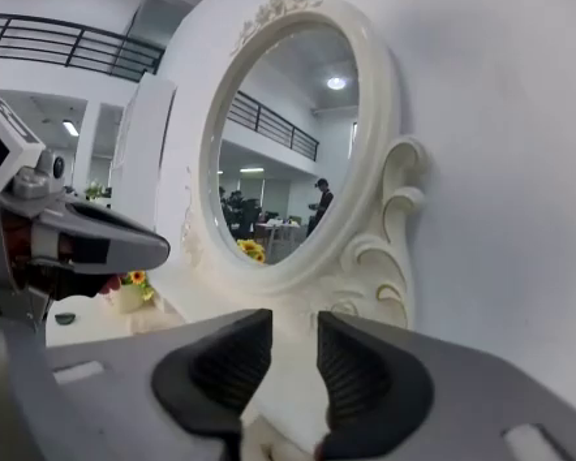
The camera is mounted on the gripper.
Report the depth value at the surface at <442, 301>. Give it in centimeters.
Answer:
18.9 centimeters
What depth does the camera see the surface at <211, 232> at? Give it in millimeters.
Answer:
491 millimeters
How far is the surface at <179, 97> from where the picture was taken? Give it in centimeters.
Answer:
103.1 centimeters
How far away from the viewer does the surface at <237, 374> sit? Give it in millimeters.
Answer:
79 millimeters
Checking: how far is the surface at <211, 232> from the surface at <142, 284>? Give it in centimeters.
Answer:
23.8 centimeters
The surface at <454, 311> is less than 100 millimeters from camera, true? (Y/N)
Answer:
N
